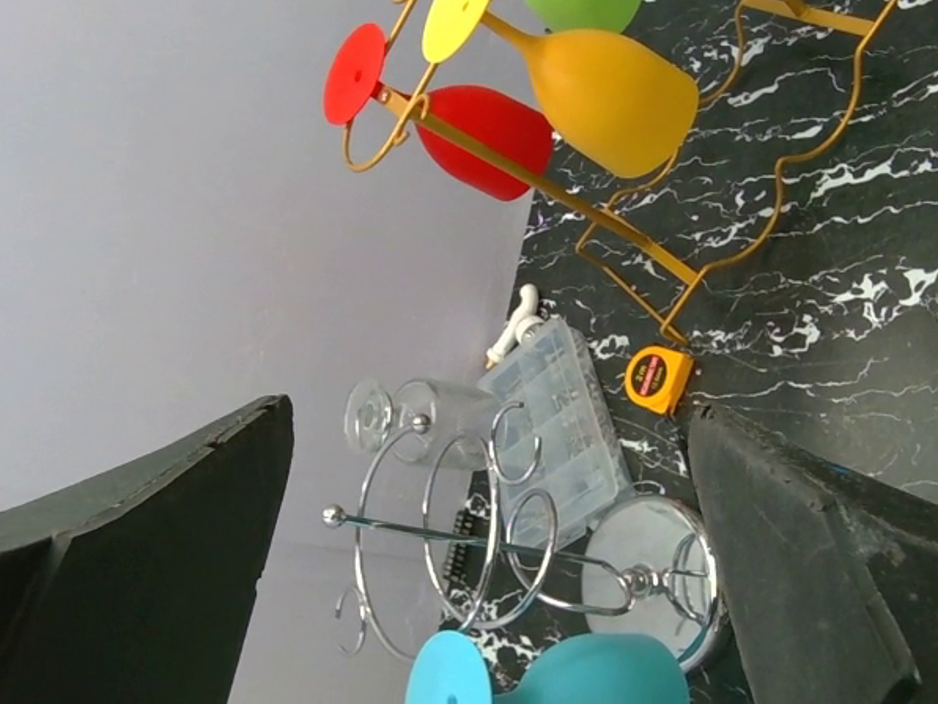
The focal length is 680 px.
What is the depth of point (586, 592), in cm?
59.8
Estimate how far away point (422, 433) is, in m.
0.471
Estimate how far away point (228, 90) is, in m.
0.652
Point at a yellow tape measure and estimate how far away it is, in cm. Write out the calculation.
Position in the image: (661, 366)
Edges: (647, 408), (667, 348)
Apparent size = √((667 − 647)² + (408 − 348)²) = 63 px
True size ≈ 5.6 cm
Depth = focal length × true size ÷ apparent size = 680 × 5.6 ÷ 63 = 60.4 cm
